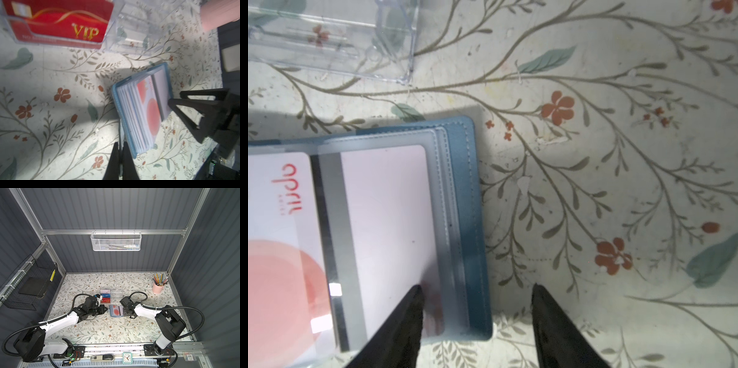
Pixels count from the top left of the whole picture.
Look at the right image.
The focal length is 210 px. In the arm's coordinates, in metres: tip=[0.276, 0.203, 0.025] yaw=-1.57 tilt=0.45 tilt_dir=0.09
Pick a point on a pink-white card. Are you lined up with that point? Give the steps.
Pink-white card: pixel (252, 255)
Where the gripper would land: (476, 291)
Offset right in the image ≈ -0.090 m
Offset up in the image ≈ 0.023 m
Image right, in the arm's axes = (cos(yaw), sin(yaw)) = (cos(-1.57), sin(-1.57)) = (0.001, -1.000)
Image up, in the arm's axes = (-sin(yaw), cos(yaw)) = (1.000, 0.001)
Move = offset right × image right + offset up × image up = -0.090 × (0.001, -1.000) + 0.023 × (1.000, 0.001) = (0.023, 0.090) m
Goal = tip + move = (0.276, 0.203) + (0.023, 0.090) = (0.299, 0.293) m
Distance to move = √(0.023² + 0.090²) = 0.093 m
Lined up (within 0.02 m)? 0.093 ≥ 0.02, so no
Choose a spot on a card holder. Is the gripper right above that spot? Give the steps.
Card holder: pixel (470, 207)
Where the gripper would land: (476, 291)
Offset right in the image ≈ -0.003 m
Offset up in the image ≈ 0.038 m
Image right, in the arm's axes = (cos(yaw), sin(yaw)) = (cos(-1.57), sin(-1.57)) = (0.001, -1.000)
Image up, in the arm's axes = (-sin(yaw), cos(yaw)) = (1.000, 0.001)
Move = offset right × image right + offset up × image up = -0.003 × (0.001, -1.000) + 0.038 × (1.000, 0.001) = (0.038, 0.003) m
Goal = tip + move = (0.276, 0.203) + (0.038, 0.003) = (0.314, 0.206) m
Distance to move = √(0.038² + 0.003²) = 0.038 m
Lined up (within 0.02 m)? 0.038 ≥ 0.02, so no
